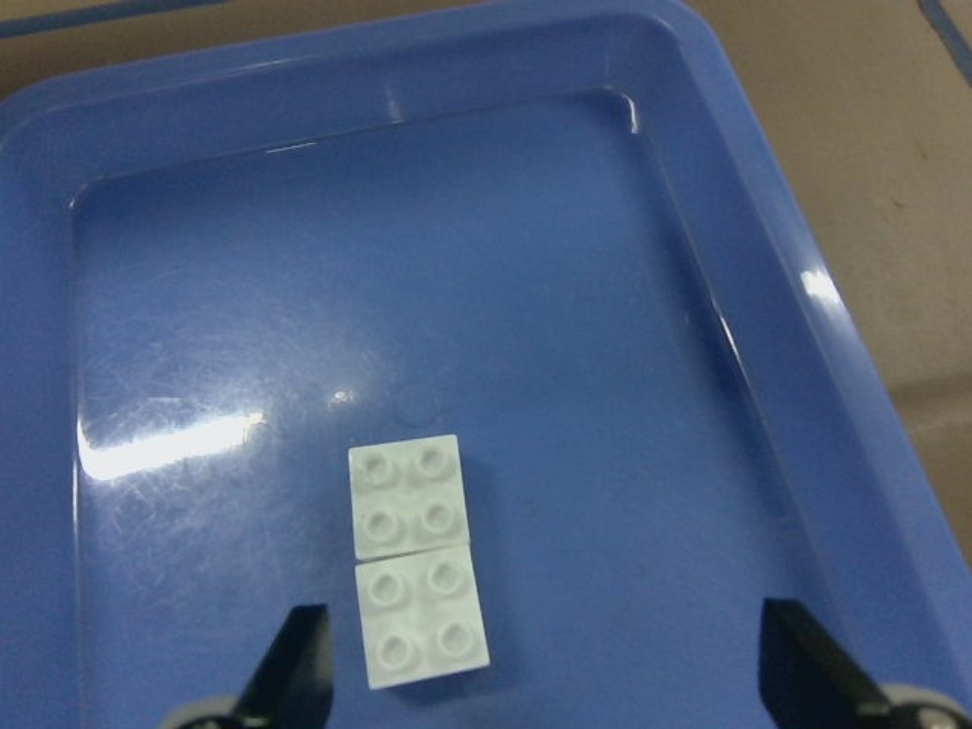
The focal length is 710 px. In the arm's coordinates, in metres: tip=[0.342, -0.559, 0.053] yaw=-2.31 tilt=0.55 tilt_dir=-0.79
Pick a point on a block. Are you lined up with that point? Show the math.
Block: pixel (422, 631)
Where the gripper would land: (526, 636)
Error right in the picture ~ -0.029 m
Error up in the picture ~ 0.001 m
Picture right, in the arm's axes = (cos(yaw), sin(yaw)) = (cos(-2.31), sin(-2.31)) = (-0.674, -0.739)
Picture up, in the arm's axes = (-sin(yaw), cos(yaw)) = (0.739, -0.674)
Move = error right * picture right + error up * picture up = -0.029 * (-0.674, -0.739) + 0.001 * (0.739, -0.674) = (0.020, 0.021) m
Target = tip + move = (0.342, -0.559) + (0.020, 0.021) = (0.362, -0.538) m
Length of the move = sqrt(0.020**2 + 0.021**2) = 0.029 m
Lined up (within 0.02 m)? 0.029 >= 0.02, so no
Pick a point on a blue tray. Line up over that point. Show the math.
Blue tray: pixel (504, 227)
Where the gripper would land: (526, 636)
Error right in the picture ~ -0.003 m
Error up in the picture ~ 0.140 m
Picture right, in the arm's axes = (cos(yaw), sin(yaw)) = (cos(-2.31), sin(-2.31)) = (-0.674, -0.739)
Picture up, in the arm's axes = (-sin(yaw), cos(yaw)) = (0.739, -0.674)
Move = error right * picture right + error up * picture up = -0.003 * (-0.674, -0.739) + 0.140 * (0.739, -0.674) = (0.105, -0.092) m
Target = tip + move = (0.342, -0.559) + (0.105, -0.092) = (0.447, -0.651) m
Length of the move = sqrt(0.105**2 + (-0.092)**2) = 0.140 m
Lined up before moving (within 0.02 m)? 0.140 >= 0.02, so no
